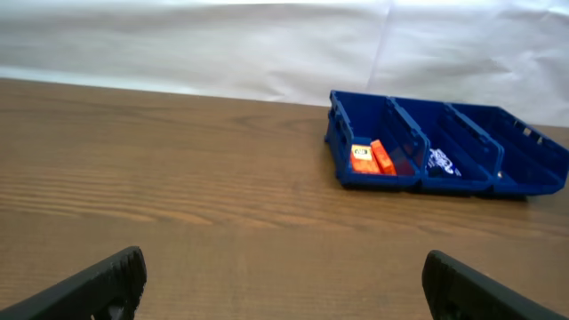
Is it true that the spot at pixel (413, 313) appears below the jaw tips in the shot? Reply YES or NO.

YES.

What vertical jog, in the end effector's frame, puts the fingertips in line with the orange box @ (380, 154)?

Down 10.5 centimetres.

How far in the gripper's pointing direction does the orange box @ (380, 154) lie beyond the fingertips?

31.7 centimetres.

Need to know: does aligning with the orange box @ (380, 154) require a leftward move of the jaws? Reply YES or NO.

NO.

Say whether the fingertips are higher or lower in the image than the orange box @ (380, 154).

Lower.

